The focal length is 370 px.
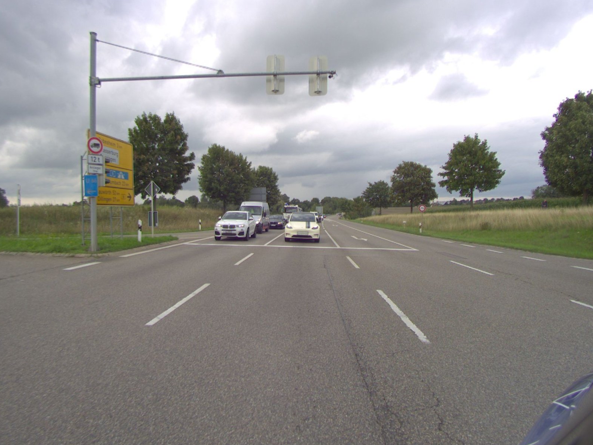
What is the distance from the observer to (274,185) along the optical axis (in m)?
74.0

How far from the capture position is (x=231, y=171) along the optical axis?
52.0m

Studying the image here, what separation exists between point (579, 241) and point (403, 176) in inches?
1895

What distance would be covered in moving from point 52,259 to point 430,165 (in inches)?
2577

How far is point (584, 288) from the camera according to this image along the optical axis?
848 centimetres

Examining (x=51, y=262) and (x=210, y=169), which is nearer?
(x=51, y=262)

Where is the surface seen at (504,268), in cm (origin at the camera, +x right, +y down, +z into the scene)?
(594, 127, 1116)

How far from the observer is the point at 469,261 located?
1262cm

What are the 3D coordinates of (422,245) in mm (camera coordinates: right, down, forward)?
(6199, 1096, 19012)

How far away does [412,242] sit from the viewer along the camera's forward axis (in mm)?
21289

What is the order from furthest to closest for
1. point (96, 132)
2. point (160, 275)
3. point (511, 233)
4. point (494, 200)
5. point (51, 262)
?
point (494, 200), point (511, 233), point (96, 132), point (51, 262), point (160, 275)

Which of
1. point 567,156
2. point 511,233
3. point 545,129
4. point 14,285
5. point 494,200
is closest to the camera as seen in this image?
point 14,285

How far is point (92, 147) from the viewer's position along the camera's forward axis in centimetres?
1257

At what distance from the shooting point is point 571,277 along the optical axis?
9848 millimetres

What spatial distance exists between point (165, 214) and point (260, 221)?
16.8 meters

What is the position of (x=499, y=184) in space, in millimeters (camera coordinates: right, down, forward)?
(22731, -4102, 43713)

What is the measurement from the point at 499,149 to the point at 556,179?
6.50 metres

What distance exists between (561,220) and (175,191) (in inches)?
1261

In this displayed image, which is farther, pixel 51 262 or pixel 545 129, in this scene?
pixel 545 129

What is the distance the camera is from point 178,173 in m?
37.1

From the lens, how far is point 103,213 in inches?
1255

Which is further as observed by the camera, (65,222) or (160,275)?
(65,222)

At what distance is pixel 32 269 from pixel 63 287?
2793 millimetres
